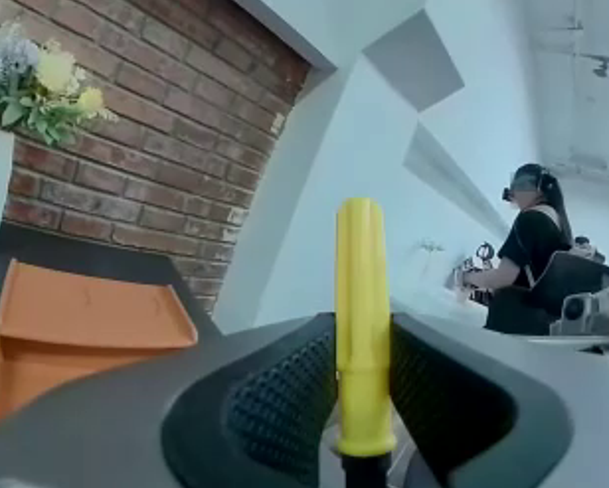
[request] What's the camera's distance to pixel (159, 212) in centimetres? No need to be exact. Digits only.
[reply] 74
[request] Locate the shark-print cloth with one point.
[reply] not found
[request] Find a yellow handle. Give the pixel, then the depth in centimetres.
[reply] (360, 328), 11 centimeters
